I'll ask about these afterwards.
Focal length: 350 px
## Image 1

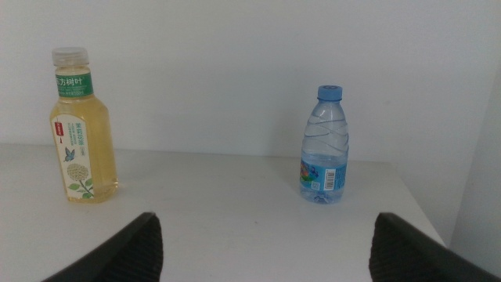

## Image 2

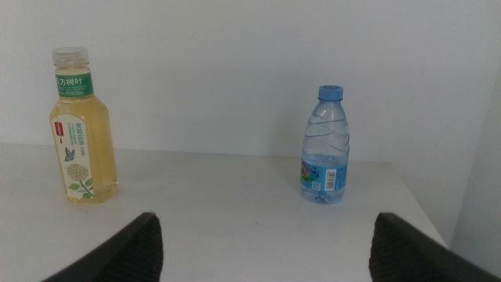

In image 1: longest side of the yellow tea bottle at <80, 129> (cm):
20.4
